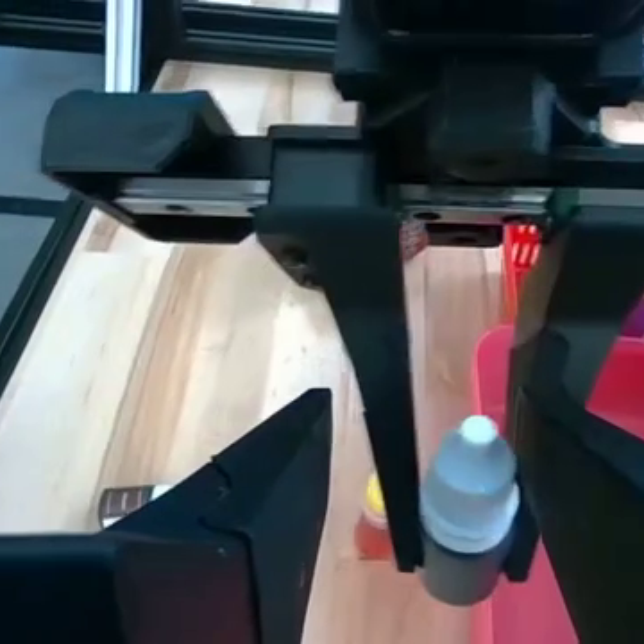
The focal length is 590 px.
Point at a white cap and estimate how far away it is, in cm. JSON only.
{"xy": [469, 492], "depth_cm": 9.5}
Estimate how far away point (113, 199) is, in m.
0.137
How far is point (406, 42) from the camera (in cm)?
11.1
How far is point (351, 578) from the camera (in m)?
0.270
